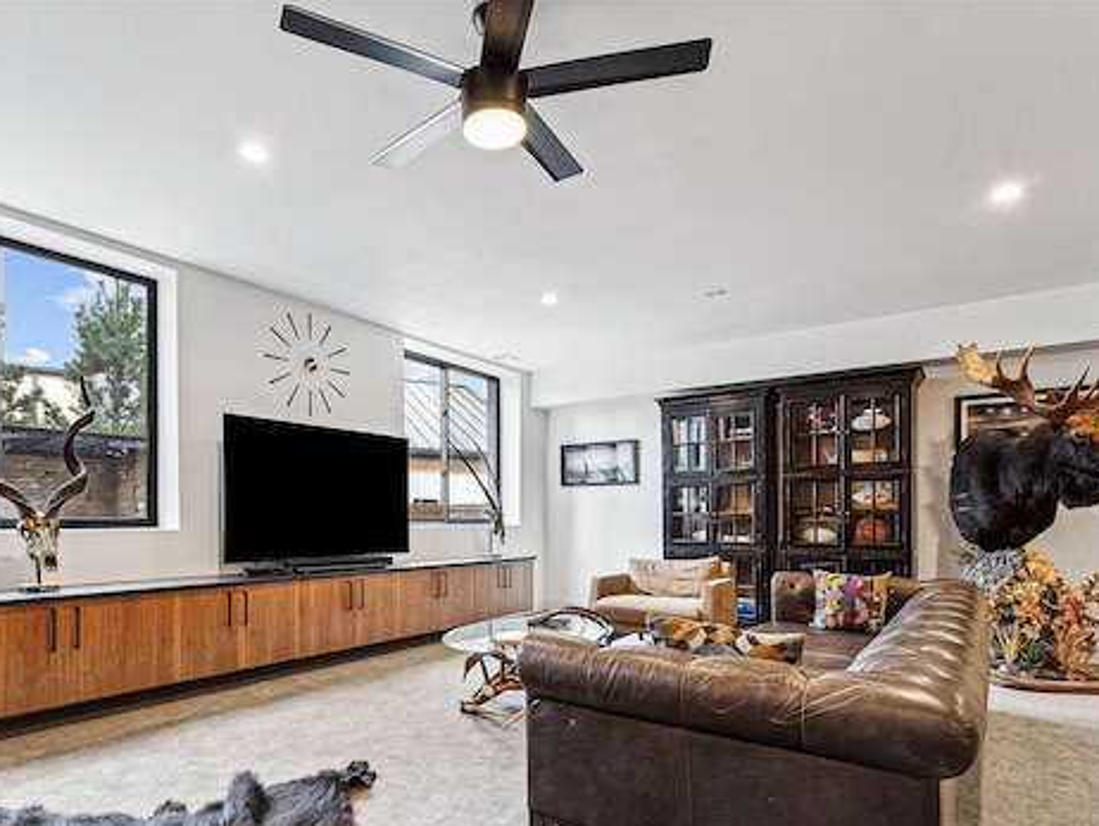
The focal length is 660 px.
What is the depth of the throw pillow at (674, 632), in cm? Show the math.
Endpoints: (648, 627), (706, 638)
Actual size ≈ 19.6 cm
Size in pixels = √((706 − 648)² + (638 − 627)²) = 59 px
Depth = focal length × actual size / size in pixels = 660 × 19.6 / 59 = 219.3 cm
